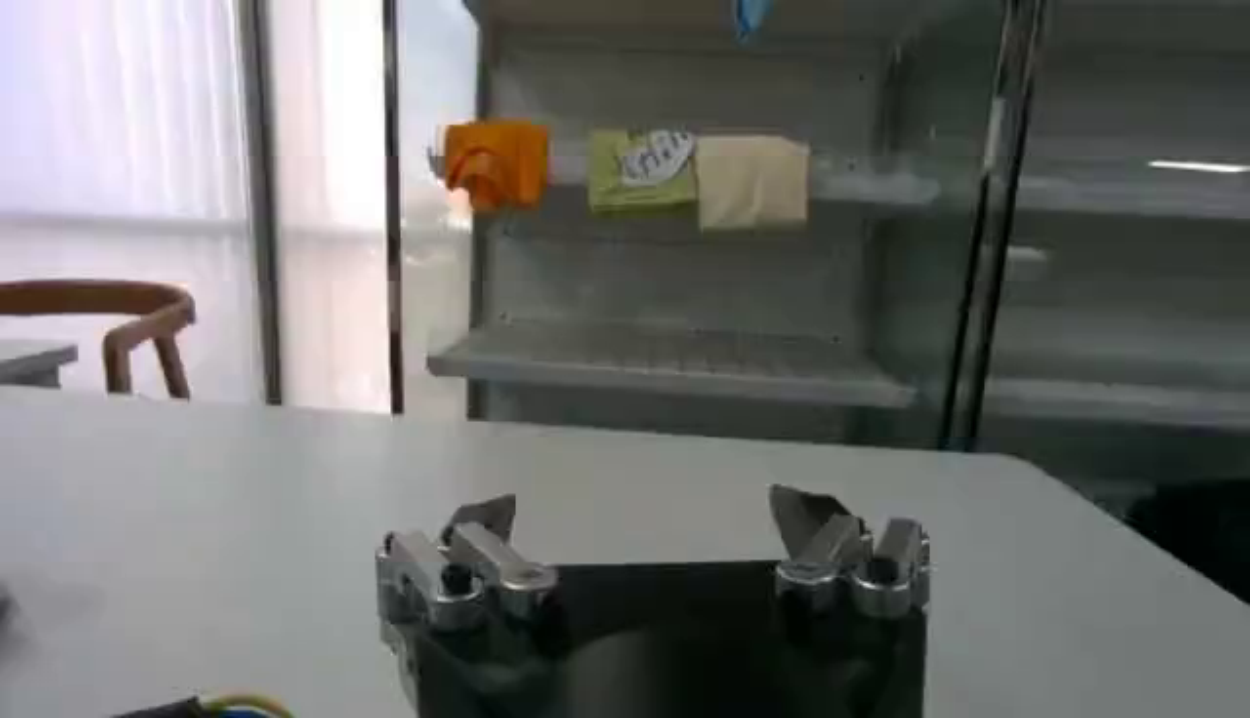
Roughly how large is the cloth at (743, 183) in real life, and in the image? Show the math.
Actual size ≈ 18.8 cm
Edges: (698, 183), (807, 183)
Apparent size = 807 - 698 = 109 px
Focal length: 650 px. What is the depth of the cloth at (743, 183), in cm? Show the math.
Depth = focal length × actual size / apparent size = 650 × 18.8 / 109 = 112.1 cm
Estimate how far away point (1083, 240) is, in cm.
145.2
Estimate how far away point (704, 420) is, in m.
1.553
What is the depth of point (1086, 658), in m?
0.336
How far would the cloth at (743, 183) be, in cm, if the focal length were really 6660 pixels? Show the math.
Depth = focal length × actual size / apparent size = 6660 × 18.8 / 109 = 1148.7 cm
